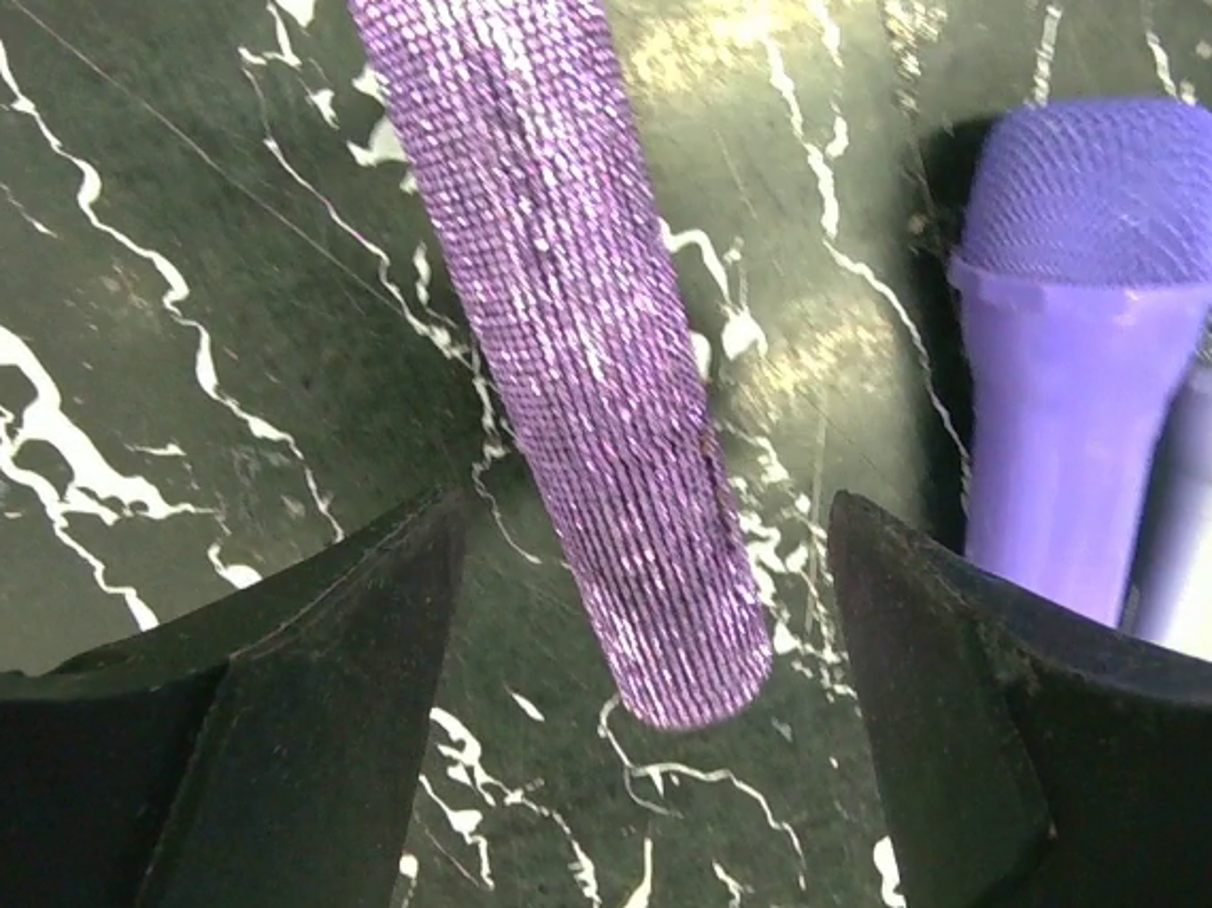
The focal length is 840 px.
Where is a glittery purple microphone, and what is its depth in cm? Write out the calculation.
Position in the image: (545, 254)
Opposite edges: (467, 324), (669, 248)
Span in the image = √((669 - 467)² + (324 - 248)²) = 216 px
Actual span ≈ 3.8 cm
Distance = focal length · actual span / span in the image = 840 · 3.8 / 216 = 14.8 cm
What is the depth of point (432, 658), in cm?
12.7
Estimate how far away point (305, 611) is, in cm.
8.9
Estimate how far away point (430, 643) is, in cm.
12.7
